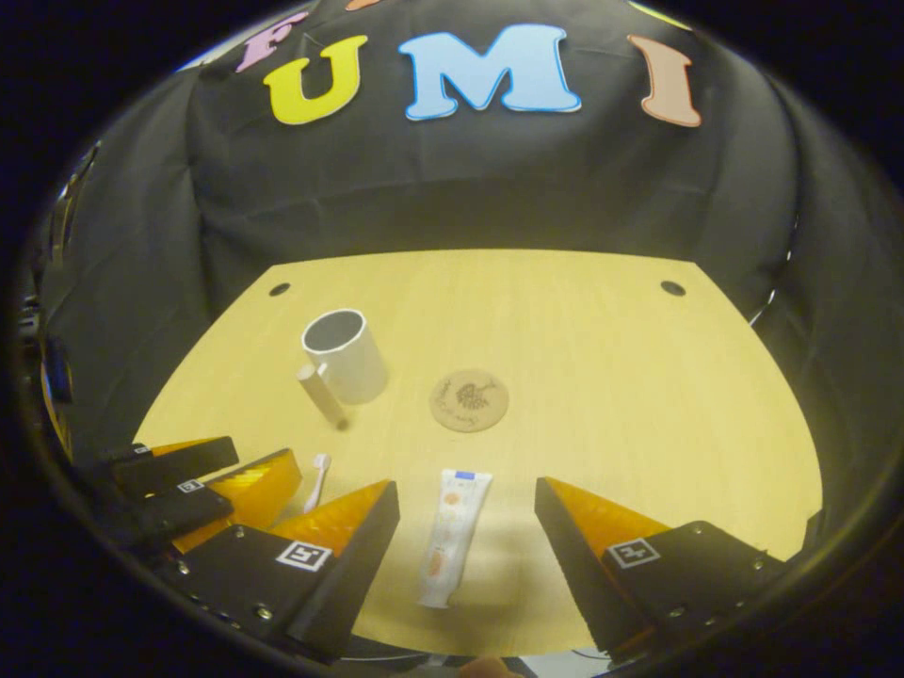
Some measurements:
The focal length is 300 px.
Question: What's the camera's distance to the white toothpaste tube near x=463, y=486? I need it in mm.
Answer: 262 mm

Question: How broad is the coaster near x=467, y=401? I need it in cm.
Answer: 9.3 cm

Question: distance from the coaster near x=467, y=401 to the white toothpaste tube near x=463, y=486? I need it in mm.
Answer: 121 mm

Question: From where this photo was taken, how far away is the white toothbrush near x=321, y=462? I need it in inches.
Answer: 11.2 in

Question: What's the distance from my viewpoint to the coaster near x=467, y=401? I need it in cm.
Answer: 35.6 cm

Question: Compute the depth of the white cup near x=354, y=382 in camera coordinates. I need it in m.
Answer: 0.334 m

